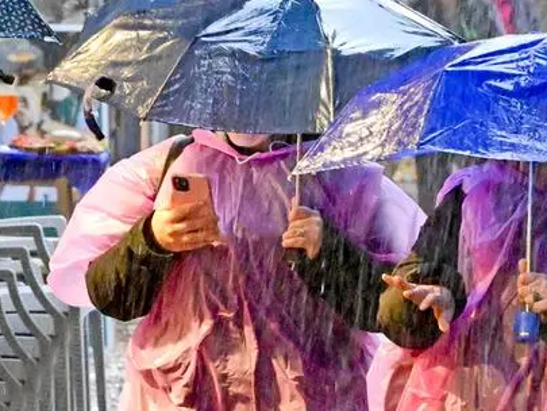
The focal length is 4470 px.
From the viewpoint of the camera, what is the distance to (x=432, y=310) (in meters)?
9.73

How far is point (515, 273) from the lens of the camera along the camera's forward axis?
9819mm

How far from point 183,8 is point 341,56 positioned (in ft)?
1.86

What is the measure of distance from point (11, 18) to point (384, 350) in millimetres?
1185

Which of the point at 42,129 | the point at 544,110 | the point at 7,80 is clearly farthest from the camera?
the point at 42,129

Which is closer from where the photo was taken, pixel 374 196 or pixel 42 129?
pixel 374 196

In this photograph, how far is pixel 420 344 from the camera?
9.81m

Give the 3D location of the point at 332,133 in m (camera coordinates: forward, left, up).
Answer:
(9.67, -0.13, 0.16)

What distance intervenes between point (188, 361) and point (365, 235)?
1.83 feet

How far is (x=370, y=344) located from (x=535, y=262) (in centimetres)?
80

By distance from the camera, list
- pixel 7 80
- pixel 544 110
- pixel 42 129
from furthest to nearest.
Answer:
pixel 42 129, pixel 7 80, pixel 544 110

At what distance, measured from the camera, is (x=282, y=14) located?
10.4m

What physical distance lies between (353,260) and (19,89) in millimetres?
18585

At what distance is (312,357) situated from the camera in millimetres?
10126

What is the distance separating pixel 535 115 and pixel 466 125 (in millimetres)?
146

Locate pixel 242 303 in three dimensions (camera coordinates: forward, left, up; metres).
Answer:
(10.08, 0.07, -0.22)

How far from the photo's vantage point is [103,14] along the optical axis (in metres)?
10.9

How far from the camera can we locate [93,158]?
83.6 feet

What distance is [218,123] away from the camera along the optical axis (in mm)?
10004

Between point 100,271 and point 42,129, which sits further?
point 42,129

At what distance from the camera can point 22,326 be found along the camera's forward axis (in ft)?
54.4

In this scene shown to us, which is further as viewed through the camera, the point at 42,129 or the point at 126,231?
the point at 42,129

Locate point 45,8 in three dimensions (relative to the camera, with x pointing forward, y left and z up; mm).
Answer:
(29059, 1485, 1279)
